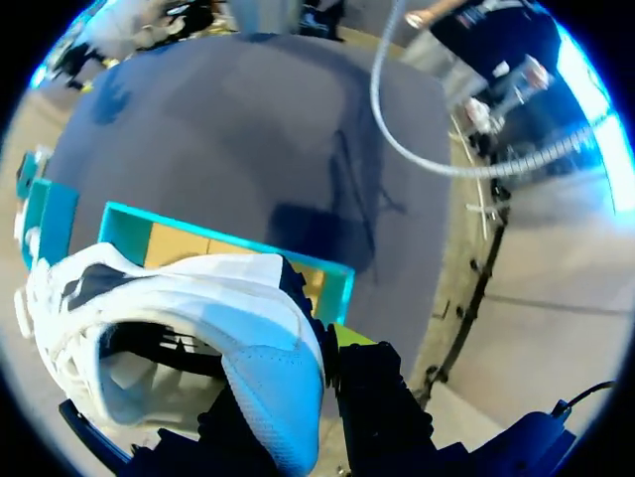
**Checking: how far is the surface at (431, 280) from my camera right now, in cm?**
The depth is 37.9 cm.

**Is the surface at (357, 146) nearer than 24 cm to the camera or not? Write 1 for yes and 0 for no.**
0

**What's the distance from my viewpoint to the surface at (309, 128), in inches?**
14.9 in, roughly.

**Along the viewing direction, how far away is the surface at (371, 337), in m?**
The depth is 0.358 m.

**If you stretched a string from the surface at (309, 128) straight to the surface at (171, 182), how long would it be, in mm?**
It comes to 303 mm.

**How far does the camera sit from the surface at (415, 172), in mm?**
It's 393 mm away.

